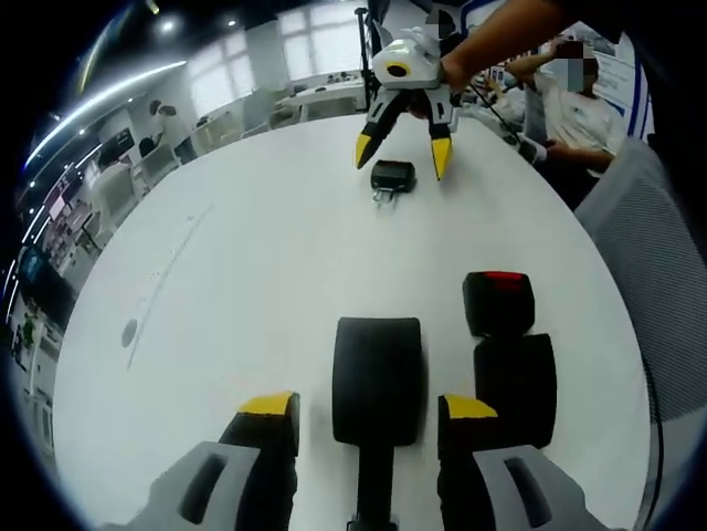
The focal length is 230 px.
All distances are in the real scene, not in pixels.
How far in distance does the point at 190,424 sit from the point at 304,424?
0.106 m

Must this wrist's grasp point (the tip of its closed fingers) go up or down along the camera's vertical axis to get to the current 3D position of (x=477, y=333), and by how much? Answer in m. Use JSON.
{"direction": "up", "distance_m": 0.026}

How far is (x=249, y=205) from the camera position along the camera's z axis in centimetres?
30.5

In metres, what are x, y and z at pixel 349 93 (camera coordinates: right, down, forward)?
(-0.129, -1.789, 1.646)

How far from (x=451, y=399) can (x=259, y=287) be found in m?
0.186

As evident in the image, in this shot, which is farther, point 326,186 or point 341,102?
point 341,102

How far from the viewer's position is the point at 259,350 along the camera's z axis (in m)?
0.168

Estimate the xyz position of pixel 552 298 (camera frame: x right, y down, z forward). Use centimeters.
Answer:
(17.5, 1.1, 16.5)

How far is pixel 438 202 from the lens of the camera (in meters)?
0.255

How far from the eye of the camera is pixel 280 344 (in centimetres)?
17.0

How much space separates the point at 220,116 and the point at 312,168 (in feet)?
12.479

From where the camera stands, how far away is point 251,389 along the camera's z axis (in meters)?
0.149

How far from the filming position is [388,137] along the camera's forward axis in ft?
1.350

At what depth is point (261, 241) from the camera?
24.6 cm

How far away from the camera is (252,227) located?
267mm

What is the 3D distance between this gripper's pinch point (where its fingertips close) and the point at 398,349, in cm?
3.1

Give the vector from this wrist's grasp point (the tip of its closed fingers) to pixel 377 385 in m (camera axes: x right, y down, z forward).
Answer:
(0.004, -0.005, 0.003)

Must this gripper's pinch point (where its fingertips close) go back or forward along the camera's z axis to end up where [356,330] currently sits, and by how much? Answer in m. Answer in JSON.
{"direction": "forward", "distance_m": 0.023}

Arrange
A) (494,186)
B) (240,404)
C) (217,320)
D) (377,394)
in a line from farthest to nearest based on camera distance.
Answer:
(494,186) > (217,320) > (240,404) > (377,394)

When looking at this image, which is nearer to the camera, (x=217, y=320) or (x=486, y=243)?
(x=217, y=320)

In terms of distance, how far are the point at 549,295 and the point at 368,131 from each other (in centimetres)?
28.5

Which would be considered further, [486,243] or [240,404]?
[486,243]

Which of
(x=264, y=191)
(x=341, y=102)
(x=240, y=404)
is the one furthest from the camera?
(x=341, y=102)

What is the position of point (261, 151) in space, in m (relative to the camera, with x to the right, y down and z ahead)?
(-0.255, -0.336, 0.476)

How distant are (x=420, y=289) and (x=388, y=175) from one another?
154 mm

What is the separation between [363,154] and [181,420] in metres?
0.358

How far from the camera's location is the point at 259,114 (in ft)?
7.324
